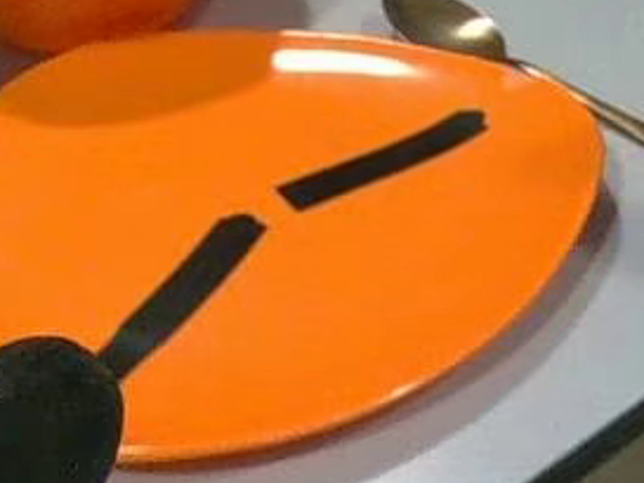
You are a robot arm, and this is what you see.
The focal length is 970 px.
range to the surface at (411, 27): 39.1 centimetres.
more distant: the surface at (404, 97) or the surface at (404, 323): The surface at (404, 97).
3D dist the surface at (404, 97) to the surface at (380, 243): 8.0 centimetres.
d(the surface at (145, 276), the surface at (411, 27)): 16.2 centimetres.
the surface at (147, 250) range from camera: 30.7 centimetres.
